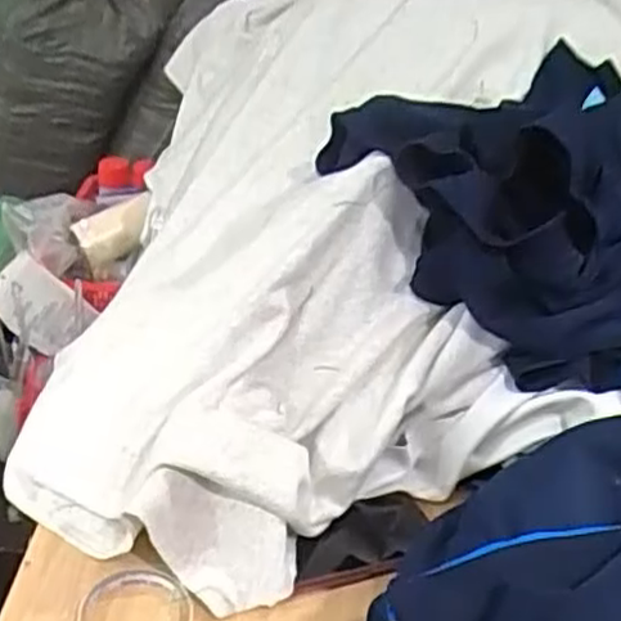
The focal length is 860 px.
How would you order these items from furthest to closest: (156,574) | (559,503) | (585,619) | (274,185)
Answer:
(274,185), (156,574), (559,503), (585,619)

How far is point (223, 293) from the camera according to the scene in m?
0.794

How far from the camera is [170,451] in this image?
0.673 m

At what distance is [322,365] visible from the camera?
0.788m

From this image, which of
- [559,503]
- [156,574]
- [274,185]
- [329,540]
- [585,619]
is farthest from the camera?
[274,185]

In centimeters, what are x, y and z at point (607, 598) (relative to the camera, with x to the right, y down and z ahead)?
(16.7, 16.3, 49.6)

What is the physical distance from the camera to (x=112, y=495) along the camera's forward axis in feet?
2.397

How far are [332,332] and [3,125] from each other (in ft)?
6.474

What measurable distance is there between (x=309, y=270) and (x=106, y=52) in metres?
1.873

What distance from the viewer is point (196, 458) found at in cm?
65.8

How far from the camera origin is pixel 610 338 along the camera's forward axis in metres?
0.759

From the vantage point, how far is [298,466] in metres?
0.697

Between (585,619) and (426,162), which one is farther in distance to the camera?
(426,162)

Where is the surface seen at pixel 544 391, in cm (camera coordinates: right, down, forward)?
(20.1, 7.0, 75.2)

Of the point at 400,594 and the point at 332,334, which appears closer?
the point at 400,594

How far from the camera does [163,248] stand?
103.0cm

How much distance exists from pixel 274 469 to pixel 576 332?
0.293m

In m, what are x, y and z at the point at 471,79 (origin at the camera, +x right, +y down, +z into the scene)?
(0.188, -0.272, 1.020)

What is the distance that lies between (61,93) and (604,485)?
226.2 cm

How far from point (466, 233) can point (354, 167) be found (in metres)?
0.136

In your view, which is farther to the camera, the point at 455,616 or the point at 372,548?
the point at 372,548

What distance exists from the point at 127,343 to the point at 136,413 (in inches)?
4.38

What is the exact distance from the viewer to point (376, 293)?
0.802 meters
